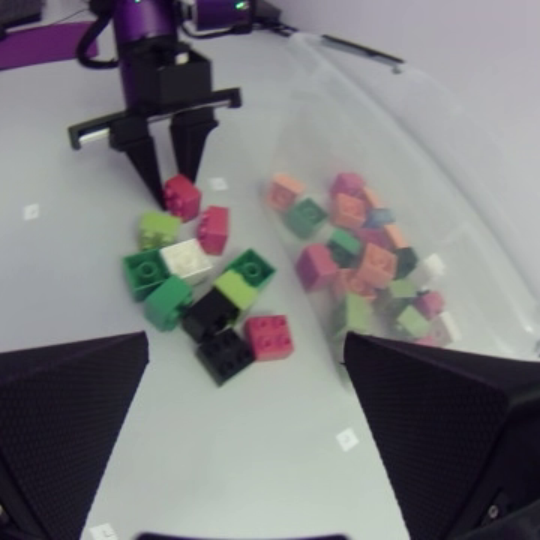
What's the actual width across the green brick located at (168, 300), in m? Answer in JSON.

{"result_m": 0.027}

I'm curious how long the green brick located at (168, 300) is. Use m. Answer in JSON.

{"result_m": 0.039}

